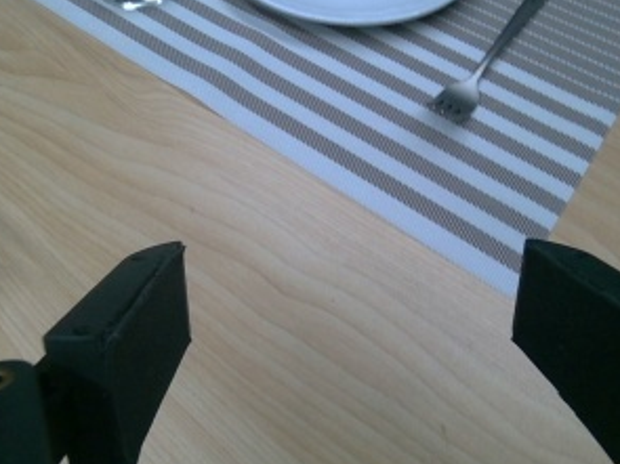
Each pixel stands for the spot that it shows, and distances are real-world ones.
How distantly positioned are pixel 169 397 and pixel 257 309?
0.183 ft

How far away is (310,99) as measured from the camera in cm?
28.6

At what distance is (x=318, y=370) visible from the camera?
21.0 cm

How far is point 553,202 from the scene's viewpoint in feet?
0.830

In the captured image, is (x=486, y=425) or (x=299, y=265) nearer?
(x=486, y=425)

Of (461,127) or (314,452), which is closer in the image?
(314,452)

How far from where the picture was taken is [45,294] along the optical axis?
226mm

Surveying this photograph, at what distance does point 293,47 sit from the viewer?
30.8 cm

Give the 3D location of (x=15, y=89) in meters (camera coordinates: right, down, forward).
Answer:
(-0.187, -0.091, 0.290)

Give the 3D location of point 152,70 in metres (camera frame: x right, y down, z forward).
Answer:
(-0.102, -0.105, 0.298)

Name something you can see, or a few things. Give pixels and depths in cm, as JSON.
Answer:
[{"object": "fork", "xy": [488, 53], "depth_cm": 29.7}]

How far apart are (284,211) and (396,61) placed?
13.4 cm

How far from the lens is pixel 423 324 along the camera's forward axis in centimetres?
22.1

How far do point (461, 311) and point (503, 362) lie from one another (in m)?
0.029

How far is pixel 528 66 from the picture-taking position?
0.301m

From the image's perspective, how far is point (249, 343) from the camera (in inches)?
8.51

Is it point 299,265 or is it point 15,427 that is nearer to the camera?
point 15,427

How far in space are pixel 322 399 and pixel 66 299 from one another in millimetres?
135
